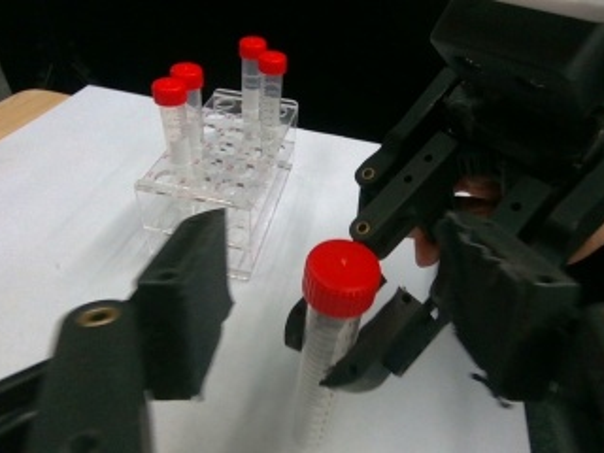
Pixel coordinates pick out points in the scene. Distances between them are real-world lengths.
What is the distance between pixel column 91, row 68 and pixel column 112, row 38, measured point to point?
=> 0.189 meters
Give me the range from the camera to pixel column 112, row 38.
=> 1.143 meters
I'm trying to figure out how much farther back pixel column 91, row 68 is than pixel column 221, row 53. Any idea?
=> 0.304 meters
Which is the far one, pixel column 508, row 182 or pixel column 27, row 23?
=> pixel column 27, row 23
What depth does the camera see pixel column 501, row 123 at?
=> 0.135 meters
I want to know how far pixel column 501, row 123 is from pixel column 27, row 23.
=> 1.472 meters
